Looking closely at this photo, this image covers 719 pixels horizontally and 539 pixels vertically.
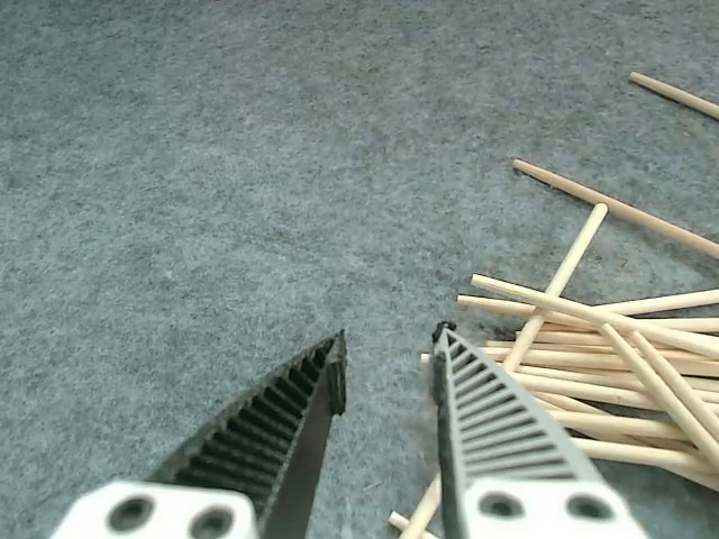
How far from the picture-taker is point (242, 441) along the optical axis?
92mm

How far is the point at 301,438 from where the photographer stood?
0.327 feet

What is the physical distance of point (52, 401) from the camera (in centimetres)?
19.8

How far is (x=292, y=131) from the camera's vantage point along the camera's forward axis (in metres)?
0.270

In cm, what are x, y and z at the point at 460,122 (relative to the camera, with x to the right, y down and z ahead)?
(5.8, -7.4, 27.1)

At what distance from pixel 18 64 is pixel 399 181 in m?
0.251

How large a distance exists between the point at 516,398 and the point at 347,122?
19.7 cm

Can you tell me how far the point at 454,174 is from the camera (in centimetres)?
25.3

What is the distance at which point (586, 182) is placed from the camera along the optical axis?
0.249m

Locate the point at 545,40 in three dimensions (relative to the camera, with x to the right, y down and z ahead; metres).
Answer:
(0.116, -0.132, 0.305)

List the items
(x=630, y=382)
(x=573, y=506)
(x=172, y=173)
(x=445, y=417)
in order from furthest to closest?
1. (x=172, y=173)
2. (x=630, y=382)
3. (x=445, y=417)
4. (x=573, y=506)

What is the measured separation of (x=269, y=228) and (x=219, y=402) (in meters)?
0.082

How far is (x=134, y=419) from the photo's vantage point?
0.638 feet

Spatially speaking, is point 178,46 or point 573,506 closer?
point 573,506

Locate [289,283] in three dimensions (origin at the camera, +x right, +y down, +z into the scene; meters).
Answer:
(-0.027, 0.009, 0.223)

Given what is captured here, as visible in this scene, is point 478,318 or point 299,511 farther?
point 478,318

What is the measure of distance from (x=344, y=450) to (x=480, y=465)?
0.339 feet

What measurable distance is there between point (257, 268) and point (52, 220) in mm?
106

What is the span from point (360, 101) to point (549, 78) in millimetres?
108

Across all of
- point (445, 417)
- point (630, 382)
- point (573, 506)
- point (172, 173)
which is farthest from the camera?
point (172, 173)

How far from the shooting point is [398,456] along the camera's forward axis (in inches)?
7.34

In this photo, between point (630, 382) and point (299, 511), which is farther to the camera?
point (630, 382)

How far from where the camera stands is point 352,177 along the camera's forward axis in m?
0.253
